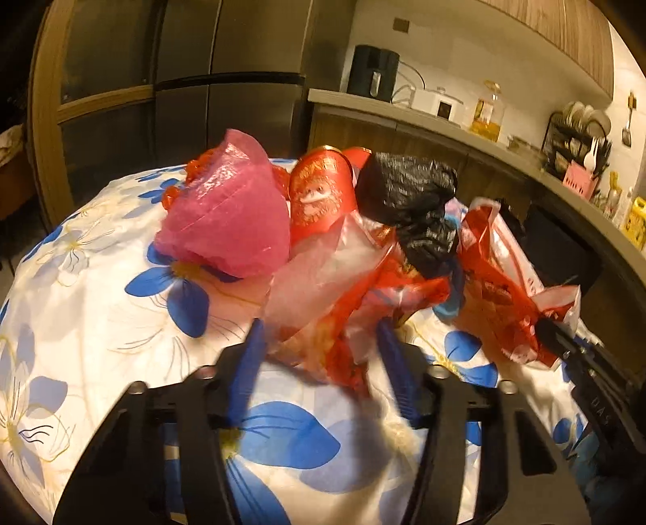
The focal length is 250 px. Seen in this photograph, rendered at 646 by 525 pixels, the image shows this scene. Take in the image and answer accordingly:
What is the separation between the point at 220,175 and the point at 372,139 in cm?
87.9

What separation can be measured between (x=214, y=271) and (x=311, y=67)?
0.896 metres

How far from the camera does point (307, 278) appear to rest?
0.104 metres

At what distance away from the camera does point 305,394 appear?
113 mm

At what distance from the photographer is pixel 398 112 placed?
2.405ft

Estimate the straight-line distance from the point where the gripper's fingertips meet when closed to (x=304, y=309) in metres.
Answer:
0.031

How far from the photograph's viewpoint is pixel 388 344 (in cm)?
9.7

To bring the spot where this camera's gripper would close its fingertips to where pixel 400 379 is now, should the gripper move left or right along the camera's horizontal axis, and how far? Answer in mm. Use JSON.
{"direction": "right", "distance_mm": 29}

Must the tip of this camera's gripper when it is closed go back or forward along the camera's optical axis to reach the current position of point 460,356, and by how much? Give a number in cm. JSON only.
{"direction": "forward", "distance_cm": 2.7}

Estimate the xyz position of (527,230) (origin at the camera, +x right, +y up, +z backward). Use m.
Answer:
(0.395, 0.064, -0.353)

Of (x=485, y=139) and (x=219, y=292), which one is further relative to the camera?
(x=485, y=139)

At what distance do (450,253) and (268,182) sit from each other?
0.136 metres

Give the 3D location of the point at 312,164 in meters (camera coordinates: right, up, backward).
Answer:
(-0.007, 0.078, -0.186)

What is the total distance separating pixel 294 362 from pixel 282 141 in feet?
2.730

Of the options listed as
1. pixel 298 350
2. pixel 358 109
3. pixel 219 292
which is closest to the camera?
pixel 298 350

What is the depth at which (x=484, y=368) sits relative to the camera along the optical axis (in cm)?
15.2

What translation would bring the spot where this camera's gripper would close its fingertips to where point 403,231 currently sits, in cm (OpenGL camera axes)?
(6.0, 5.9, -4.2)

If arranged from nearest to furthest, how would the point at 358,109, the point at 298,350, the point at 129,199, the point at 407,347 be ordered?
the point at 407,347
the point at 298,350
the point at 129,199
the point at 358,109

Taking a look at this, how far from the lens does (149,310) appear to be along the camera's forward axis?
0.420ft

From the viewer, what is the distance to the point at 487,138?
0.928 m

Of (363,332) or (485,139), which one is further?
(485,139)

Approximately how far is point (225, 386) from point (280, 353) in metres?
0.049

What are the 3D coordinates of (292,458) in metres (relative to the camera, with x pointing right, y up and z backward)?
(-0.012, -0.085, -0.084)

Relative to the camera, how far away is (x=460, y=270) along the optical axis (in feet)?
0.576

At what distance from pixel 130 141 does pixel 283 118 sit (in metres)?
0.784

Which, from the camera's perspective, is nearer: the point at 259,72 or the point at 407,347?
the point at 407,347

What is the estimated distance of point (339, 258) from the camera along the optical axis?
3.96 inches
